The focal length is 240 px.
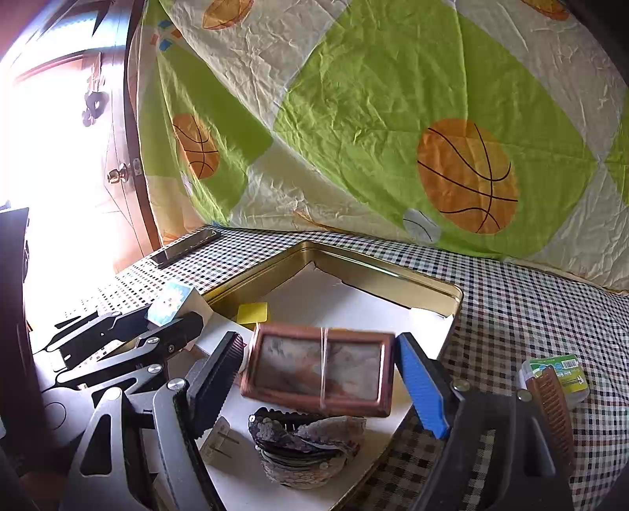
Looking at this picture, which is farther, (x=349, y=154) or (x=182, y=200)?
(x=182, y=200)

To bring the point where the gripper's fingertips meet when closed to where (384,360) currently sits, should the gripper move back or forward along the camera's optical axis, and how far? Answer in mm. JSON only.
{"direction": "back", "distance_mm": 31}

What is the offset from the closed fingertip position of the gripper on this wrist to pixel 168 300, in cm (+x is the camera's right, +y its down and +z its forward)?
(-10.6, -1.6, 1.7)

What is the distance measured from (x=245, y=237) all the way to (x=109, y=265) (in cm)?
113.2

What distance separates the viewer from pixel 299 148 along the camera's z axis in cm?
35.6

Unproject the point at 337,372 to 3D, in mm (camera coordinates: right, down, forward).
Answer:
(9, 44, 98)

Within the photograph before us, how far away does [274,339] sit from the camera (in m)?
0.111

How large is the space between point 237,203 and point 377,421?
441 mm

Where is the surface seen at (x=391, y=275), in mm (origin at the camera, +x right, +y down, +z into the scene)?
(76, 5, 238)

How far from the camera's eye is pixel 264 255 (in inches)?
15.42

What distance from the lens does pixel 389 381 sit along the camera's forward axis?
0.093 meters

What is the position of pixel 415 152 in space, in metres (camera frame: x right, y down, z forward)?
(0.131, -0.157, 0.275)

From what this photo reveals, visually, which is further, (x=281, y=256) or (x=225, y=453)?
(x=281, y=256)

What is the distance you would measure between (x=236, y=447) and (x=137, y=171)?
2.422 ft

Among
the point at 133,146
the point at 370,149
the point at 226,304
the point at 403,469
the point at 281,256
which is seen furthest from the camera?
the point at 133,146

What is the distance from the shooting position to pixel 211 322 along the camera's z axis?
0.668ft

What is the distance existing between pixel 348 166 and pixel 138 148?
0.618 metres

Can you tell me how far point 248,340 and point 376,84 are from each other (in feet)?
1.105

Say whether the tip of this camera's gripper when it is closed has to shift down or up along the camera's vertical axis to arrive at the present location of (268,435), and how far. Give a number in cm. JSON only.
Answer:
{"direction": "down", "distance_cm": 5.5}

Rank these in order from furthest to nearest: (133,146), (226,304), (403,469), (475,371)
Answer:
(133,146) > (226,304) > (475,371) > (403,469)

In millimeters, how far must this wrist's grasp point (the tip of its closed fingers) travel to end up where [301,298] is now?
141

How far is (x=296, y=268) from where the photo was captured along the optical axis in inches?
11.80

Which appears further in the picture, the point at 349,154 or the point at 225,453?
the point at 349,154

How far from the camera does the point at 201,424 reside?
6.1cm

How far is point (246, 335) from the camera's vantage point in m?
0.189

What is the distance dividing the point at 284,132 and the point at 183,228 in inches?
16.86

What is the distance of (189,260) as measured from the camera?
15.76 inches
